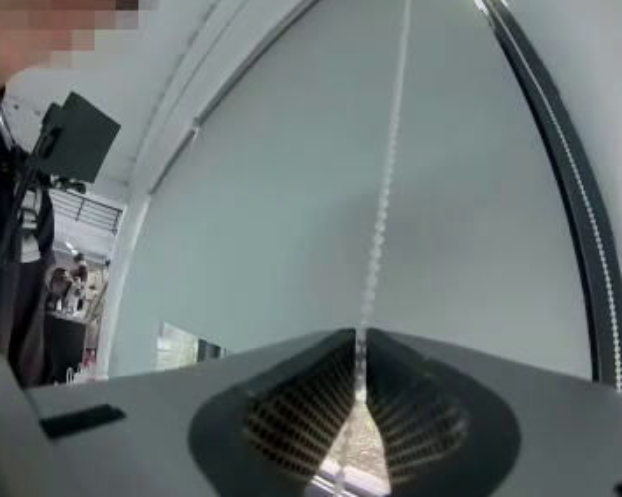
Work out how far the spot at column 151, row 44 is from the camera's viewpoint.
approx. 1402 millimetres
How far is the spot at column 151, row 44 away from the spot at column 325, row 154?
approx. 1839 millimetres
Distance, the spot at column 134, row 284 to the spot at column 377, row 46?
approx. 2579 millimetres
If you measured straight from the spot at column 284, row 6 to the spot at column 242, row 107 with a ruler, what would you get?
approx. 487 millimetres
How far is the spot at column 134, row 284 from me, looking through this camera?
approx. 2239 millimetres
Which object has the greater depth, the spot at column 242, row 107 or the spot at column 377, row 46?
the spot at column 242, row 107
